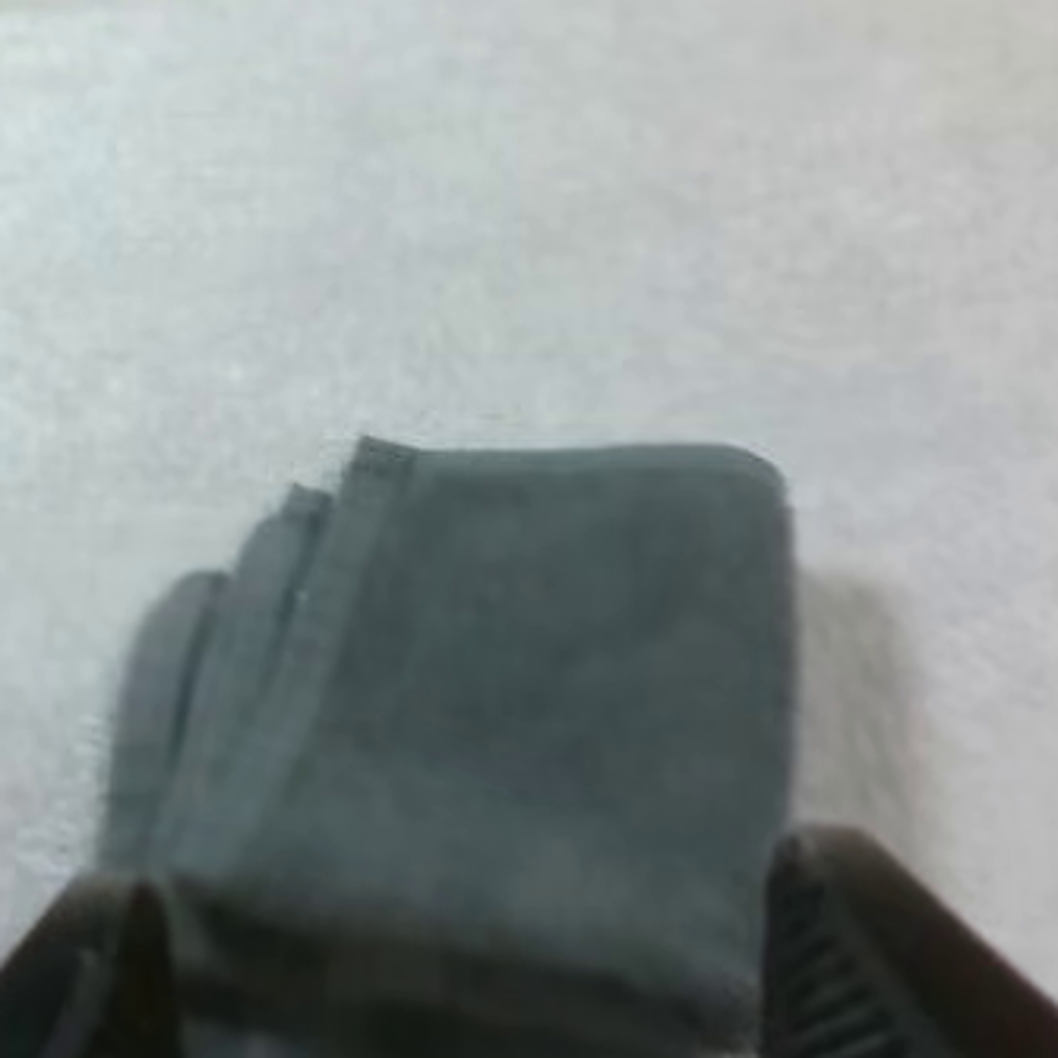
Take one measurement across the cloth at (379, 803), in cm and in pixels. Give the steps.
Physical size: about 16.9 cm
Edges: (112, 801), (785, 808)
Size in pixels = sqrt((785 - 112)^2 + (808 - 801)^2) = 673 px
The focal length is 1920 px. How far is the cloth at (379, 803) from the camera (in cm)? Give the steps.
Distance from the camera = focal length * physical size / size in pixels = 1920 * 16.9 / 673 = 48.2 cm
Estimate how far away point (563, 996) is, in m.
0.431
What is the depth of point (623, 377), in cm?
55.1
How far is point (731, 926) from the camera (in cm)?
42.5
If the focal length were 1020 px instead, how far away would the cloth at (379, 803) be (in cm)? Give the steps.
Distance from the camera = focal length * physical size / size in pixels = 1020 * 16.9 / 673 = 25.6 cm
